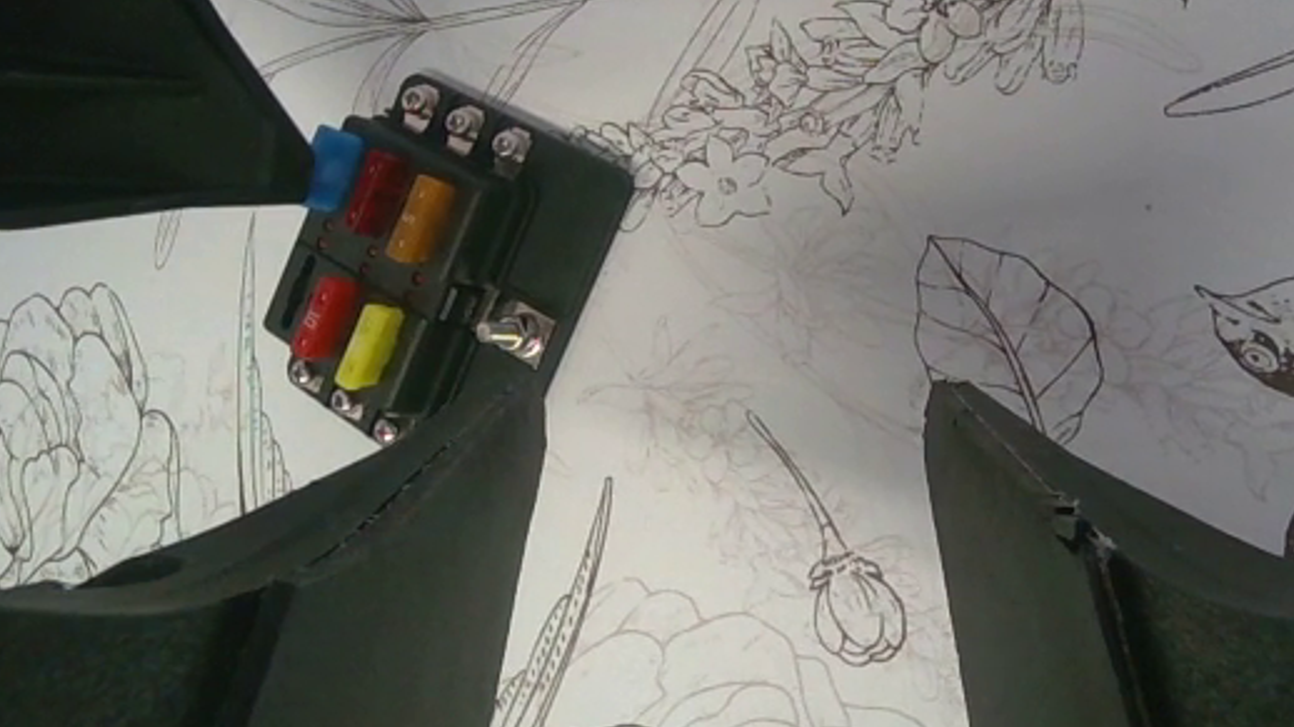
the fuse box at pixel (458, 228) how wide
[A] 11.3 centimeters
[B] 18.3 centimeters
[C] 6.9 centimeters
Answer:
[C]
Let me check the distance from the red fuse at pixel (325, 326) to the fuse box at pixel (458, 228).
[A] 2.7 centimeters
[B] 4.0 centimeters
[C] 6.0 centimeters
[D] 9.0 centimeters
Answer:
[B]
